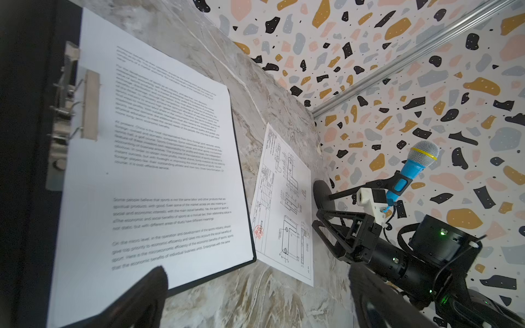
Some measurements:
Operator: Which has fewer pixel columns between it and the image's right edge: the red round stamp or the metal clip?
a: the metal clip
b: the red round stamp
Robot: b
Operator: If the image were rotated by two quarter turns, would the white text page sit on the right or left?
a: left
b: right
Robot: b
Operator: With a dark bar growing down from the image's top, would the white text page stay uncovered longer than the red round stamp?
a: no
b: yes
Robot: a
Operator: Which side of the metal clip, right or left in the camera view, faces away from the white text page?
a: left
b: right
Robot: a
Operator: Should the photographer's focus distance for the metal clip be set farther or nearer compared with that for the red round stamp?
a: nearer
b: farther
Robot: a
